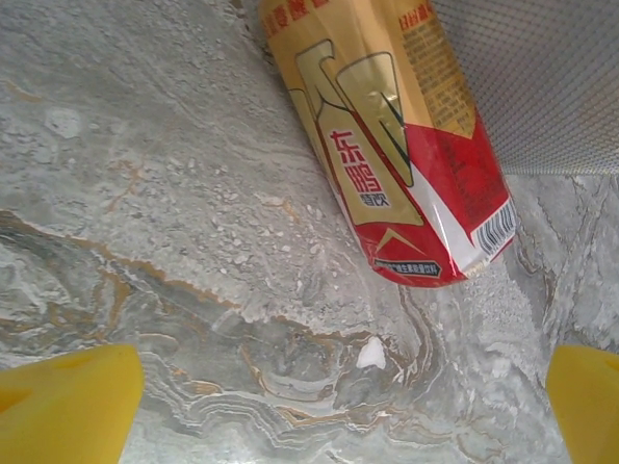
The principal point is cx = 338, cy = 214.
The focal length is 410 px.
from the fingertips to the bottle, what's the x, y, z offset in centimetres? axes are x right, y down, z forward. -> (1.7, -7.0, 6.1)
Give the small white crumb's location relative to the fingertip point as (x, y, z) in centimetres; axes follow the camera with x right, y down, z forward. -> (1.4, 4.2, 13.0)
